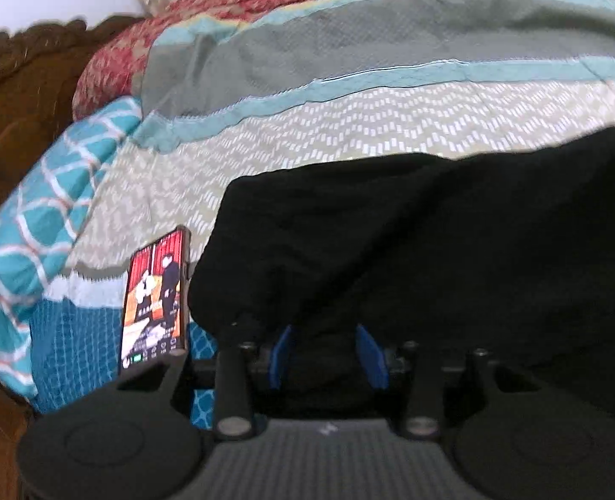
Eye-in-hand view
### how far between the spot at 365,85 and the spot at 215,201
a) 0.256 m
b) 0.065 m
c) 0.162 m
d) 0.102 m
a) 0.256 m

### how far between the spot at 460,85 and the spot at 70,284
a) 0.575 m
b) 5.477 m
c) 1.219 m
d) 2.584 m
a) 0.575 m

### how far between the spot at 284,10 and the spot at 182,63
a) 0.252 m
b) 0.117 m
a) 0.252 m

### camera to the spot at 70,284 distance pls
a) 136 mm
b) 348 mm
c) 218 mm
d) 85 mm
b) 348 mm

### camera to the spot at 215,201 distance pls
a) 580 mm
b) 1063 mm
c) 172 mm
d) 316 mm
d) 316 mm

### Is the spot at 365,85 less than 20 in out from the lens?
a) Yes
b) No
a) Yes

